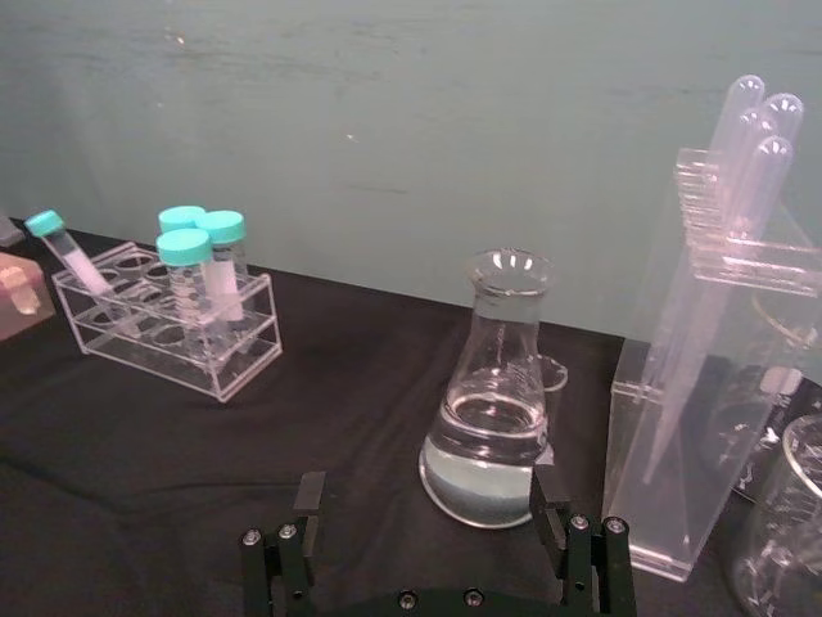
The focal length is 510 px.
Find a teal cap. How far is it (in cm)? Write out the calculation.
Position in the image: (181, 247)
Edge pixels: (157, 247), (209, 247)
Span in pixels = 209 - 157 = 52 px
True span ≈ 3.3 cm
Distance from the camera = focal length * true span / span in pixels = 510 * 3.3 / 52 = 32.4 cm
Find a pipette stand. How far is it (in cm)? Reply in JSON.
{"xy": [695, 391], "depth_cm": 22.1}
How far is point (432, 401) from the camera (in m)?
0.391
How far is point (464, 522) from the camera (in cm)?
29.9
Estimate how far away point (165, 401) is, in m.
0.387
